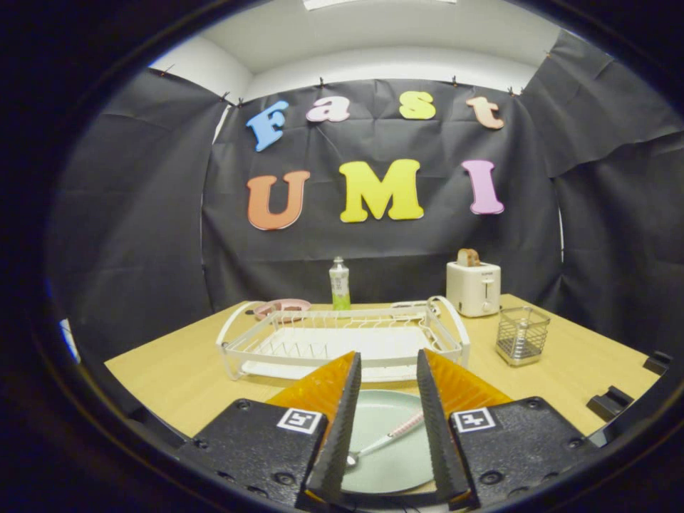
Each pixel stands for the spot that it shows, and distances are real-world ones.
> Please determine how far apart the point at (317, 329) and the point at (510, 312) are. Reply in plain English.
approx 46.1 cm
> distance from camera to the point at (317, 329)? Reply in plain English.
I'd estimate 56.8 cm.
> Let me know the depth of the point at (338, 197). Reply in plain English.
That's 94.8 cm.
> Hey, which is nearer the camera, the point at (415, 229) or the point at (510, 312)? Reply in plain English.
The point at (510, 312), by the look of it.
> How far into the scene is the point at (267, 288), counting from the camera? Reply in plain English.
It's roughly 99.1 cm from the lens.
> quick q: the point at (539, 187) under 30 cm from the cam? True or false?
false
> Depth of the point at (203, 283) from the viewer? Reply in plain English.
Approximately 99.5 cm.
